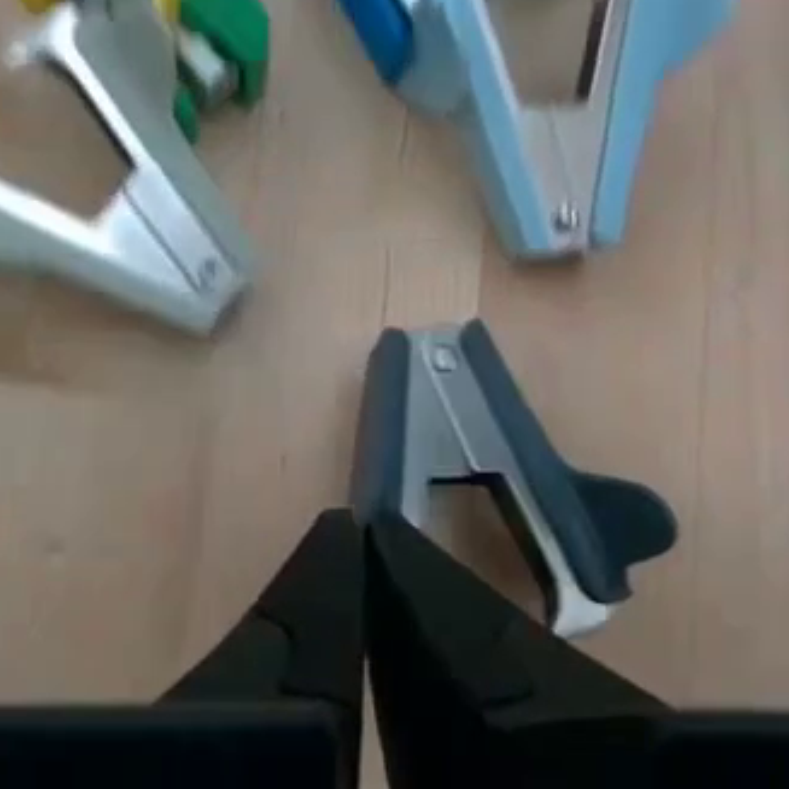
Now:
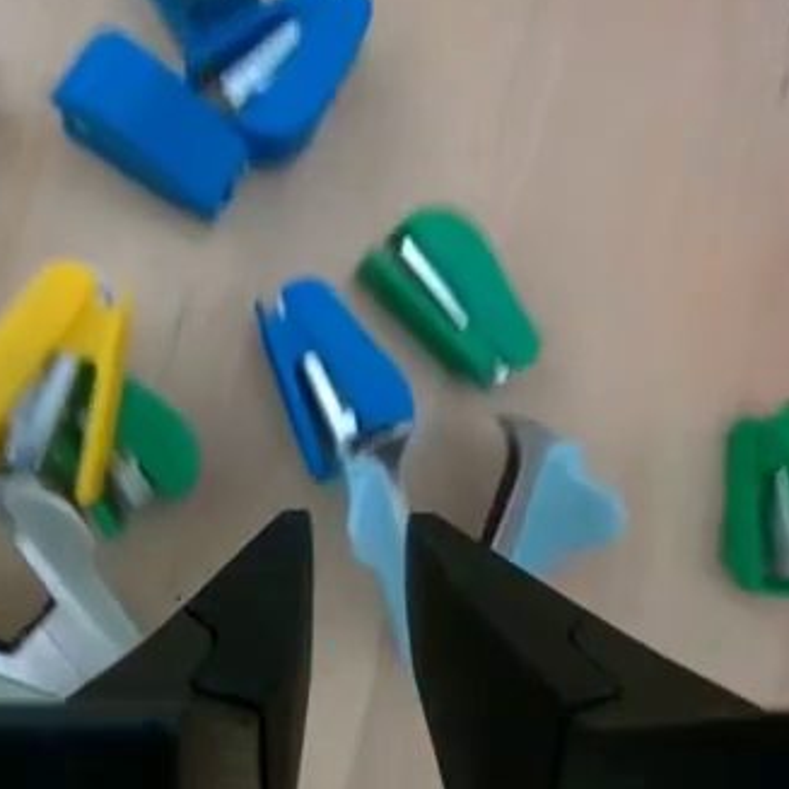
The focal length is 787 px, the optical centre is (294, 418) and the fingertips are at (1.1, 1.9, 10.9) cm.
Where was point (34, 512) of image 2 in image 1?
[105, 38]
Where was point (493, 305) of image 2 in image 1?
out of view
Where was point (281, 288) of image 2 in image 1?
out of view
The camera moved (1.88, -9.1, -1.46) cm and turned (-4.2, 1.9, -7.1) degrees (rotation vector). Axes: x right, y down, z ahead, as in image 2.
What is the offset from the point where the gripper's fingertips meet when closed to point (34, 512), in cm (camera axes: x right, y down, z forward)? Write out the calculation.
Same point in image 1: (105, 38)
Lens distortion: small
Corrected for the turn = (105, 38) rotated by (4.2, -1.9, 7.1) degrees = (124, -63)
Disparity in y = -63 - 512 = -575 px
Pixels from centre = -63 - 418 = -481 px
Depth = (focal length * move down - pixels from centre * move ahead) / disparity = (787 * (-9.1) - (-481) * (-1.46)) / (-575) = (-7161.7 - 702.26) / (-575) = -7863.96 / (-575) = 13.7 cm
Right of the camera = (x - centre x) * depth / focal length = (34 - 294) * 13.7 / 787 = -4.5 cm
Down from the camera = (y - centre y) * depth / focal length = (512 - 418) * 13.7 / 787 = 1.6 cm
Offset = (right, down, depth) - fingertips = (-4.5, 1.6, 13.7) - (1.1, 1.9, 10.9) = (-5.6, -0.3, 2.8) cm
Between the fingers? no
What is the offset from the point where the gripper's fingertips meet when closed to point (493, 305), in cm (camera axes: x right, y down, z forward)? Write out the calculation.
Same point in image 1: out of view, so can't triangulate
Depth by eye ≈ 16.5 cm
Right of the camera = (x - centre x) * depth / focal length = (493 - 294) * 16.5 / 787 = 4.2 cm
Down from the camera = (y - centre y) * depth / focal length = (305 - 418) * 16.5 / 787 = -2.4 cm
Offset = (right, down, depth) - fingertips = (4.2, -2.4, 16.5) - (1.1, 1.9, 10.9) = (3.1, -4.3, 5.6) cm
Between the fingers? no
